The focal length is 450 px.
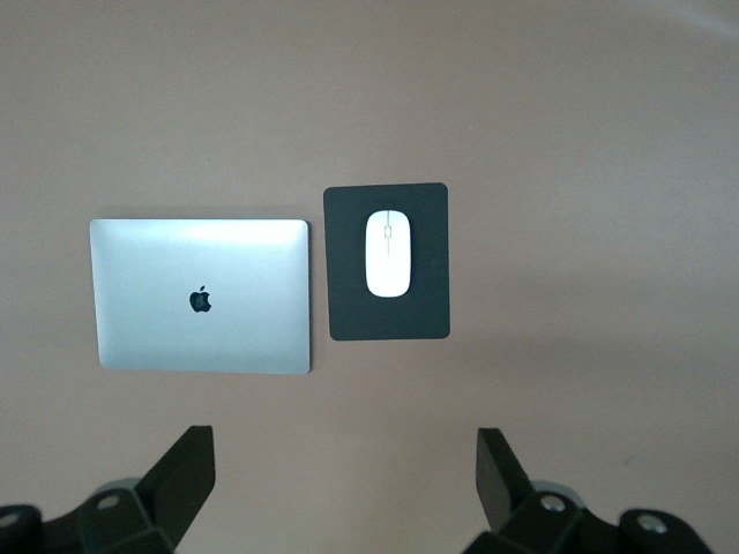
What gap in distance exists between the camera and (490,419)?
0.624 m

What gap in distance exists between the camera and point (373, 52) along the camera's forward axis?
22.54 inches

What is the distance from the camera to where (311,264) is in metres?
0.609

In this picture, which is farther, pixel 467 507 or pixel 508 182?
pixel 467 507

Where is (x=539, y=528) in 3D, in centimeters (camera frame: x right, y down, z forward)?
(3.7, 5.4, 9.8)

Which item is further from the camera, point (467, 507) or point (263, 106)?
point (467, 507)

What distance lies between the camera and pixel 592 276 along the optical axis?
59.3 centimetres

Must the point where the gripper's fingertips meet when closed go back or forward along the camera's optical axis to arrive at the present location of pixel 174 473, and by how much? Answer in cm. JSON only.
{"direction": "back", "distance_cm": 4.0}

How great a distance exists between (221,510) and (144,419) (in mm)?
176

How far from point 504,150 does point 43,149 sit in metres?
0.625

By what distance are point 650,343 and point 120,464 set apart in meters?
0.776

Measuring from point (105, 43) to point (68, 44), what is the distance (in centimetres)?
5.1

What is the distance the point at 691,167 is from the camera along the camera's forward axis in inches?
22.45

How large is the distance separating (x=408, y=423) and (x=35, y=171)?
2.055 ft

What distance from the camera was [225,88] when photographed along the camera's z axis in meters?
0.587

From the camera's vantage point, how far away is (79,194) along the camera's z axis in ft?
2.019

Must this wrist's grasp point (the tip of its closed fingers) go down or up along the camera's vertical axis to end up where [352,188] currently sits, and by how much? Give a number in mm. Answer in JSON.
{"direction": "up", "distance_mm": 186}

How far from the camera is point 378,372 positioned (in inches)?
24.55

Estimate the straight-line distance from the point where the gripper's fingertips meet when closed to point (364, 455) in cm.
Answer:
51.0

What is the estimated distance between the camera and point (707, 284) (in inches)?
23.08

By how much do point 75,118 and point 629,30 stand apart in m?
0.733

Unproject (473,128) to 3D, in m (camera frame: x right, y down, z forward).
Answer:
(0.130, -0.199, 0.578)

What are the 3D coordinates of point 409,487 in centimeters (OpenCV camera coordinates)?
(5.2, 29.6, 64.1)

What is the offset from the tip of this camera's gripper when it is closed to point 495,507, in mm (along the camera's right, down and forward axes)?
(46, 3, -36)
